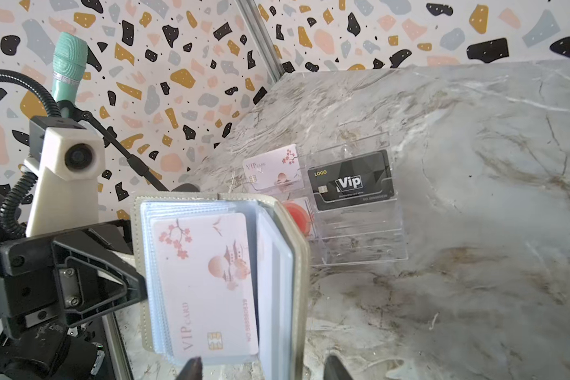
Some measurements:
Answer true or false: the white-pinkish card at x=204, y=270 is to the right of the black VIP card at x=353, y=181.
false
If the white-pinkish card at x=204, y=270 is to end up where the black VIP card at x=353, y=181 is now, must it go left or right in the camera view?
right
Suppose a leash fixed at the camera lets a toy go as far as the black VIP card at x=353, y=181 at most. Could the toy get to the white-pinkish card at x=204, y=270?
yes
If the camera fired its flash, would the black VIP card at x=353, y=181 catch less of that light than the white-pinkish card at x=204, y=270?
yes
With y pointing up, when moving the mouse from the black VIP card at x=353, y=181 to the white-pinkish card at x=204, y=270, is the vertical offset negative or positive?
negative
